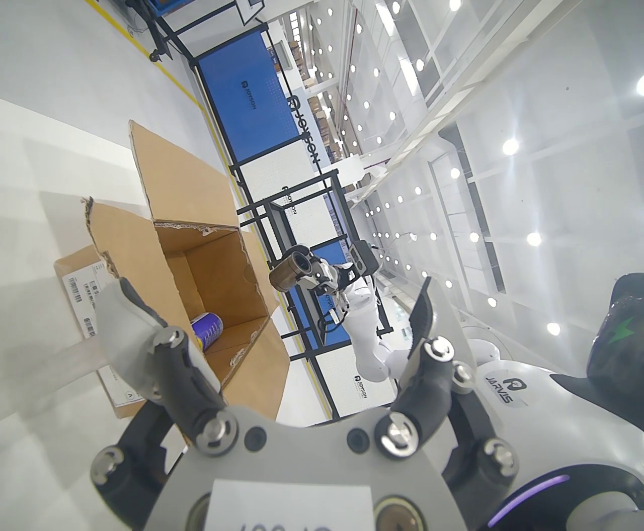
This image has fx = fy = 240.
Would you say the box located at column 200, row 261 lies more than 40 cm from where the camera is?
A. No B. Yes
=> B
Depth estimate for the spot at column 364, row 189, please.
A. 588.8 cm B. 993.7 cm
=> A
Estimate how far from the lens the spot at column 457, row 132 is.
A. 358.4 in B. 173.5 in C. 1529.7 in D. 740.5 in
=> B
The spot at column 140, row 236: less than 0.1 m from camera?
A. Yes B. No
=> B
